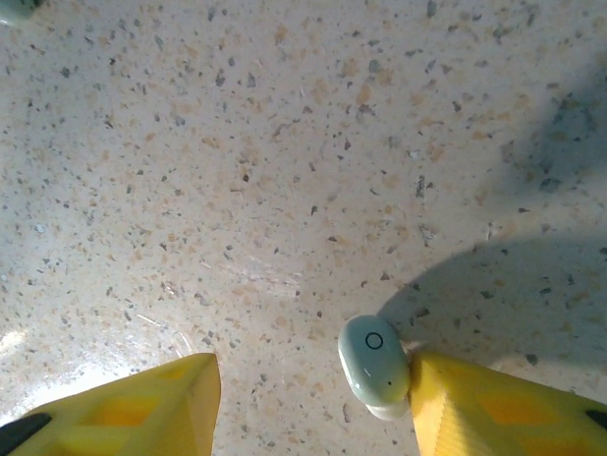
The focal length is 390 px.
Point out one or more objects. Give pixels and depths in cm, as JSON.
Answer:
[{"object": "counter", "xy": [287, 138], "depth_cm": 10.0}, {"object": "small pale green wireless earbud", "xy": [373, 362], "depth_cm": 9.1}]

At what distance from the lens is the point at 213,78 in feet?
0.346

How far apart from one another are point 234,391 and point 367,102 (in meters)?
0.099

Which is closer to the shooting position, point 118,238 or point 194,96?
point 194,96

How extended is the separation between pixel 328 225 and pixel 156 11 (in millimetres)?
78

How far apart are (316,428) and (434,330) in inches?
1.99

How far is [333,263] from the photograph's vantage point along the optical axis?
102 millimetres

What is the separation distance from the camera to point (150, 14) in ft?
0.359

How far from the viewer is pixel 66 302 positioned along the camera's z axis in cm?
15.6

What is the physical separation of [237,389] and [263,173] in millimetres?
72

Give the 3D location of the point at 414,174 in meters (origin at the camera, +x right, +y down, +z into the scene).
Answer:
(0.026, -0.012, 0.089)

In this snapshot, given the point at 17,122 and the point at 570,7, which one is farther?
the point at 17,122

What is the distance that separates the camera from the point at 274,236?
108mm

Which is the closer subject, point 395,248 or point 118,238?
point 395,248

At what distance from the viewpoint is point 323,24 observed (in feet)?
0.296

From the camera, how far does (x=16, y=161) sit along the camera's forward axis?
150mm

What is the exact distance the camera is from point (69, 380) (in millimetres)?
168

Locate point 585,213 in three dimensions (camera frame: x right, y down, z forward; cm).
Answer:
(5.7, -0.3, 7.6)
